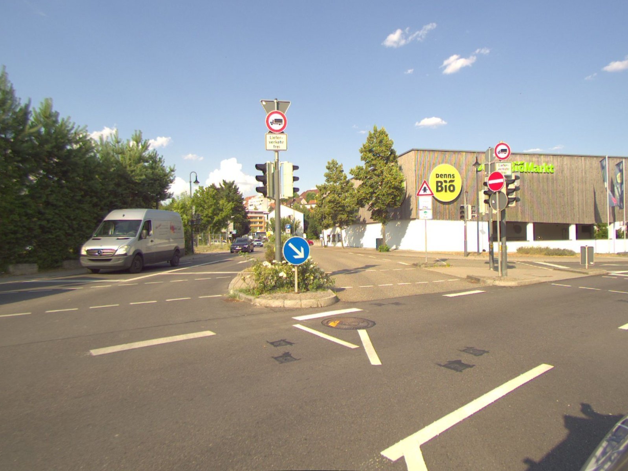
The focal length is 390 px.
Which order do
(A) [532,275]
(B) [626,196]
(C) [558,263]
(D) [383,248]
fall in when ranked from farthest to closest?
(B) [626,196], (D) [383,248], (C) [558,263], (A) [532,275]

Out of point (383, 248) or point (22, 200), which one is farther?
point (383, 248)

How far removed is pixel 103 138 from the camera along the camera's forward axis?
21.1m

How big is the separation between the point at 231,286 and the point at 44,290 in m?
4.81

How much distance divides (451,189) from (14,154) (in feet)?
92.5

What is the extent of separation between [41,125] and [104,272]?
19.5 feet

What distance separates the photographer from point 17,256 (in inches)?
580

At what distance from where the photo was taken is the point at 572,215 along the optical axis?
114 feet

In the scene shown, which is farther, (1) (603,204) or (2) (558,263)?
(1) (603,204)

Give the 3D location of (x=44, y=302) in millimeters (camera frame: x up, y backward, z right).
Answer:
(-1350, -8283, -5688)

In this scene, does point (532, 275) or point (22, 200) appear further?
point (22, 200)

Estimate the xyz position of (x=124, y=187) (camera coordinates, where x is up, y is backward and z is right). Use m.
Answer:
(2.56, -21.50, -10.46)

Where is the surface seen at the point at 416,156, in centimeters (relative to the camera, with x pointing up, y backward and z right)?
(618, -3139, 827)

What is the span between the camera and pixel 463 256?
24.4 meters

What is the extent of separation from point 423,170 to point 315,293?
25572 millimetres

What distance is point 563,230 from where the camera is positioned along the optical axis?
42110 millimetres

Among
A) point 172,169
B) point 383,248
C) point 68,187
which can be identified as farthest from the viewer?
point 383,248

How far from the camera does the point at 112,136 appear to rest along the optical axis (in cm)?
2149

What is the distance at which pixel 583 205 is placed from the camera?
1375 inches

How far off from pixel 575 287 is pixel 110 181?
20.2 meters

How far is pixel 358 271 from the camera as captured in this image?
15.1 m

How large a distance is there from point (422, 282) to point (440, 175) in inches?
865

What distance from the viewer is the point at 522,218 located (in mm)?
33547
